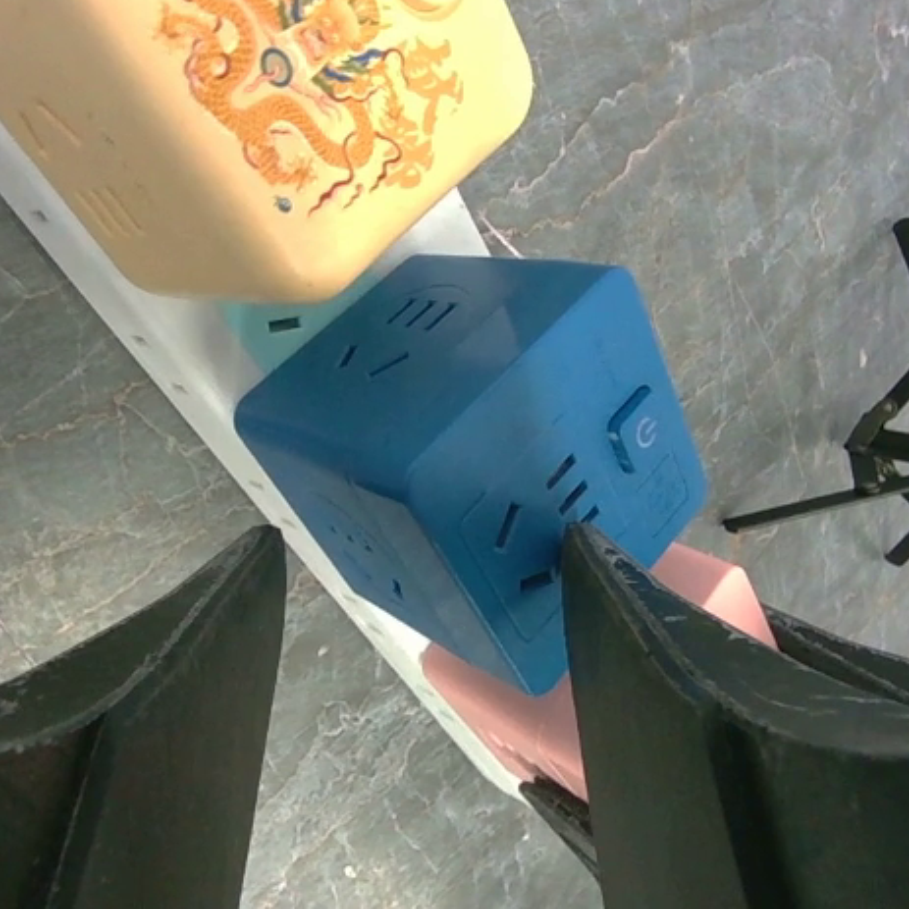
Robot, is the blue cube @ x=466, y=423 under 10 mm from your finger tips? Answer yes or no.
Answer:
No.
